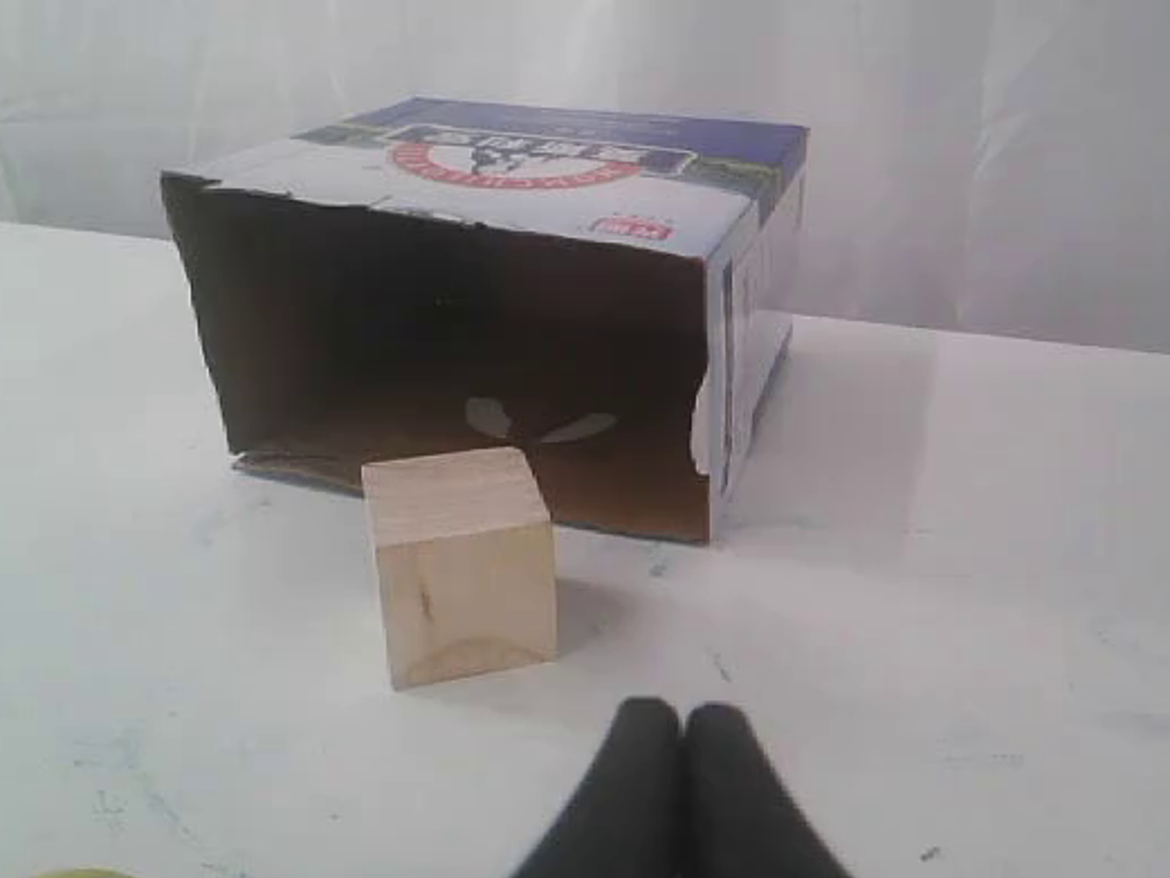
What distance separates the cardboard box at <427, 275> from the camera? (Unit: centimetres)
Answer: 45.7 centimetres
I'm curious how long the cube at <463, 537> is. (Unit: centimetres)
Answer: 8.3 centimetres
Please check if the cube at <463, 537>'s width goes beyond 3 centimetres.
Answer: Yes
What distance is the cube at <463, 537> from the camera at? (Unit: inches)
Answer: 14.7 inches
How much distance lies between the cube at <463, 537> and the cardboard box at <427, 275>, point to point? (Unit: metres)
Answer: 0.138 metres
